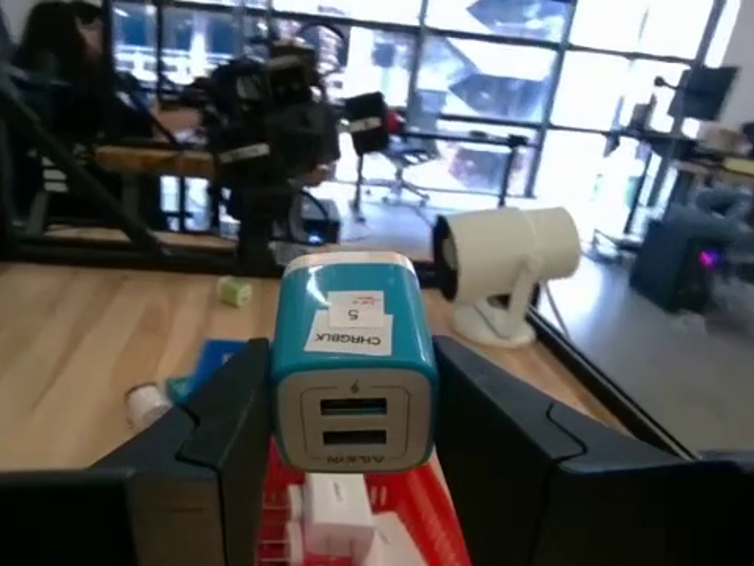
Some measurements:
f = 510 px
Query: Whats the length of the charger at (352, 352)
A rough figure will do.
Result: Approx. 5 cm
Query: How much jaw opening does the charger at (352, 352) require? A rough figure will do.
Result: Approx. 3 cm
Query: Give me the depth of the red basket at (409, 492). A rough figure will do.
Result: Approx. 33 cm
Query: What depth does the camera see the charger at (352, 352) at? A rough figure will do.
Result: Approx. 9 cm
